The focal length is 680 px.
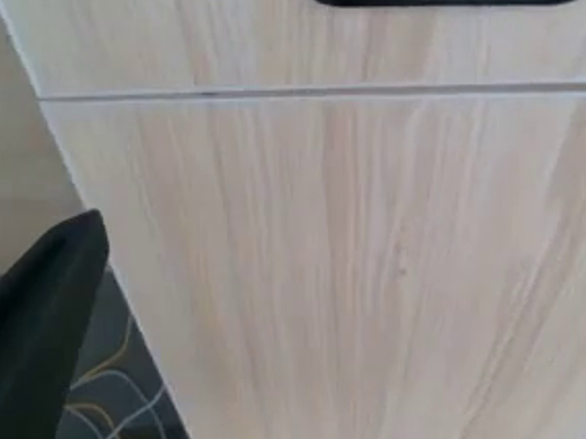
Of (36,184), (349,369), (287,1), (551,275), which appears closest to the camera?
(287,1)

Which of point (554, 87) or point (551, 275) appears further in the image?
point (551, 275)

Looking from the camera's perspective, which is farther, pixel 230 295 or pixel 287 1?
pixel 230 295

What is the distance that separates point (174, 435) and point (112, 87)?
94.7cm

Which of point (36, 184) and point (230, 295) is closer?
point (230, 295)

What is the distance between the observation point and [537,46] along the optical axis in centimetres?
35.6

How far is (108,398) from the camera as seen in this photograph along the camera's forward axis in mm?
1250

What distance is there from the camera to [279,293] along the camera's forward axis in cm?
54.3

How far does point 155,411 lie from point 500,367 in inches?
29.84

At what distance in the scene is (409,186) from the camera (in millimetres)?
442

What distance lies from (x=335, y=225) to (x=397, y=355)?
207 millimetres

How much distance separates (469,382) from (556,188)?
11.60 inches

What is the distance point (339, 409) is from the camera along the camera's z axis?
0.72 m

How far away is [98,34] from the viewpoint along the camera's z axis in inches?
13.72

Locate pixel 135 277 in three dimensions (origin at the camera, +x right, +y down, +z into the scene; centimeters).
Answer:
(-11.9, 4.4, 52.1)

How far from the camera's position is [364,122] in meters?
0.40

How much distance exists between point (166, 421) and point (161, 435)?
0.03 metres

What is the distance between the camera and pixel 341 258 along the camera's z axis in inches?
19.87

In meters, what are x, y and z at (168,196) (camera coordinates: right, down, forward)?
(-0.080, -0.014, 0.446)

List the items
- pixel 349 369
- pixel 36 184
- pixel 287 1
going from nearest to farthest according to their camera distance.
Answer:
pixel 287 1 < pixel 349 369 < pixel 36 184

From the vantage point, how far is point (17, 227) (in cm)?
131.4

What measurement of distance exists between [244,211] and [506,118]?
17.8 cm

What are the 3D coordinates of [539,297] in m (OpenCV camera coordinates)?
(0.206, 0.065, 0.553)
